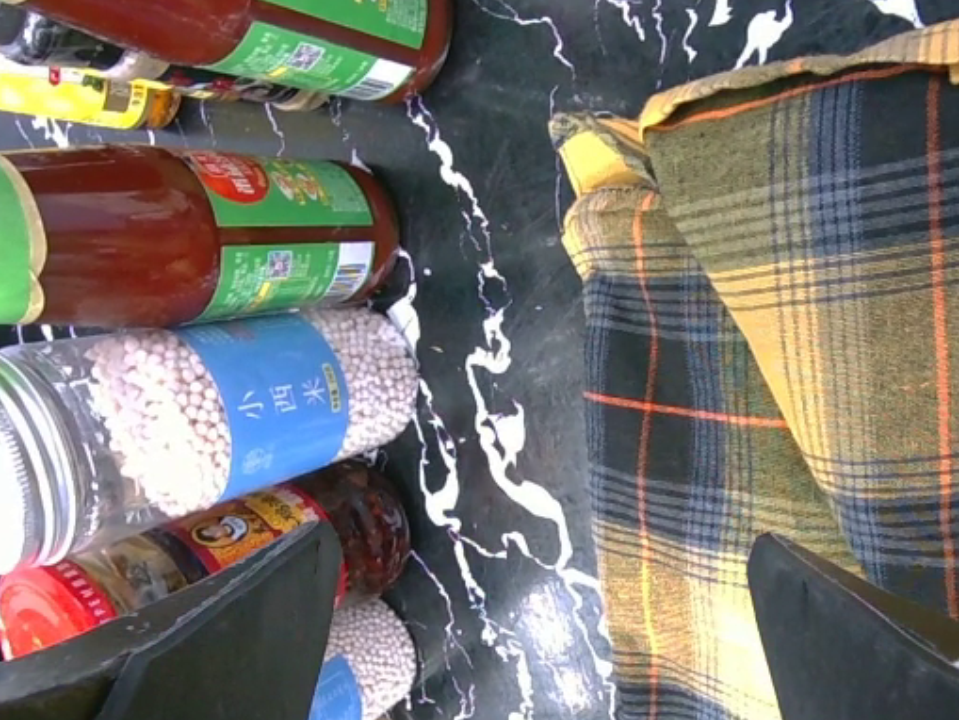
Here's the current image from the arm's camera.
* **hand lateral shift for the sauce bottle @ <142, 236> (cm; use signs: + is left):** 10.6
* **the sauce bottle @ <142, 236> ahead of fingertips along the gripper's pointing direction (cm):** 9.0
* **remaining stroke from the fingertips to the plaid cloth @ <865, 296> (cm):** 4.8
